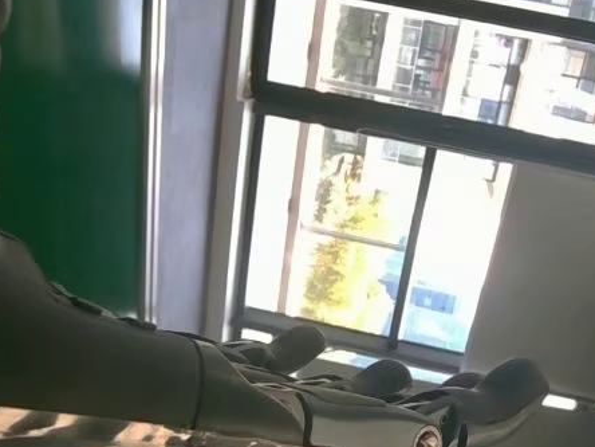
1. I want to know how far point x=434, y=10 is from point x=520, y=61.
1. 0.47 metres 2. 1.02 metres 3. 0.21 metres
1
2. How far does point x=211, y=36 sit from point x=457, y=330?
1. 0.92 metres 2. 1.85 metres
2
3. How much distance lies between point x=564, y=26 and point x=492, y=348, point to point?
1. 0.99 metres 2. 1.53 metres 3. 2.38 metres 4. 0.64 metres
2
